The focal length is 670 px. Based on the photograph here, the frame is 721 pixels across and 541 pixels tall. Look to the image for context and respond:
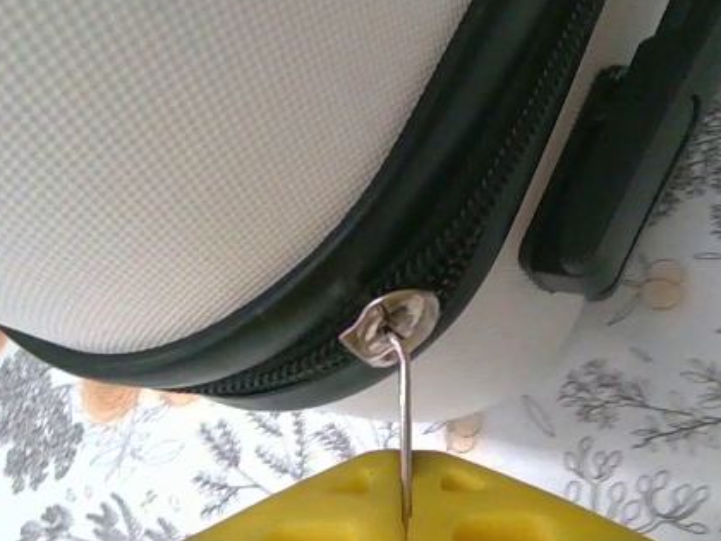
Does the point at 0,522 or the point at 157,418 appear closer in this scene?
the point at 157,418

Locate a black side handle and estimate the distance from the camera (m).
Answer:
[649, 164], 0.119 m

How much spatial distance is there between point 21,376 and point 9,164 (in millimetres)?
291

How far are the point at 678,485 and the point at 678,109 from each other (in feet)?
0.306

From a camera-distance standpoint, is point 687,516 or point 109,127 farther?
point 687,516

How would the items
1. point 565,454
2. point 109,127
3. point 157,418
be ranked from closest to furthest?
point 109,127 → point 565,454 → point 157,418

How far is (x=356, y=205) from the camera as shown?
9.0cm

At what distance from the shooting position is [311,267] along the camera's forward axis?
0.089 metres

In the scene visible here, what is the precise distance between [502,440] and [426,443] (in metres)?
0.024

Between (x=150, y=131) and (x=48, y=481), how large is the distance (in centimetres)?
26.1

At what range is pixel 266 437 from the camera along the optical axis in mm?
235

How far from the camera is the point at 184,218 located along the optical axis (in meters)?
0.079

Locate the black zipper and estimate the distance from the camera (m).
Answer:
[529,42], 0.090 m

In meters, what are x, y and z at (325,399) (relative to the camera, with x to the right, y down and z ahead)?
(-0.005, 0.020, 0.104)

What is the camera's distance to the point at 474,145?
92 mm

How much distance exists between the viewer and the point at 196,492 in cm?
24.3

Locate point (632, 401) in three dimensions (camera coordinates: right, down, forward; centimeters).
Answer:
(7.2, 3.4, 17.5)

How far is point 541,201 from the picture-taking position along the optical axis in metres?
0.121

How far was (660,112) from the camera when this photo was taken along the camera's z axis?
118 mm
